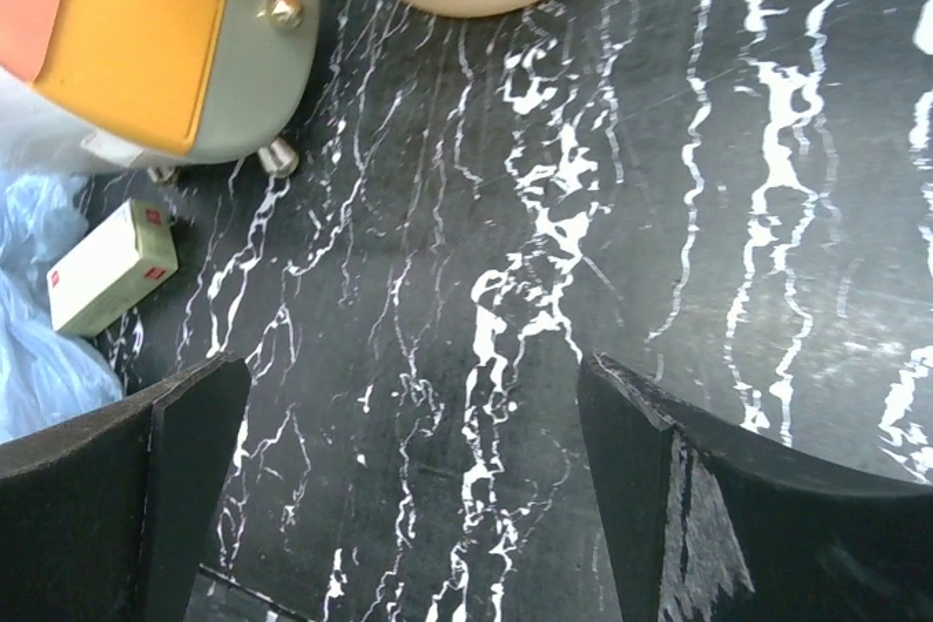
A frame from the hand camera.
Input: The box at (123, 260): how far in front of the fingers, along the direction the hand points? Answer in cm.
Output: 22.2 cm
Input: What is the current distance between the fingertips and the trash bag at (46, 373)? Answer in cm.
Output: 40.0 cm
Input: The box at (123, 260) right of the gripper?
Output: No
